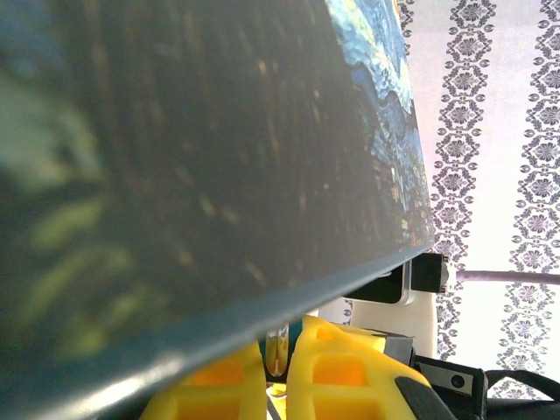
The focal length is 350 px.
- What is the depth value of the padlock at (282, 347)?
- 77 mm
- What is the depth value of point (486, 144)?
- 591 mm
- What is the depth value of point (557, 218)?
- 557 mm
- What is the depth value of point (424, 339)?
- 191 mm
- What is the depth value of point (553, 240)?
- 559 mm
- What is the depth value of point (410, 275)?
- 199 mm
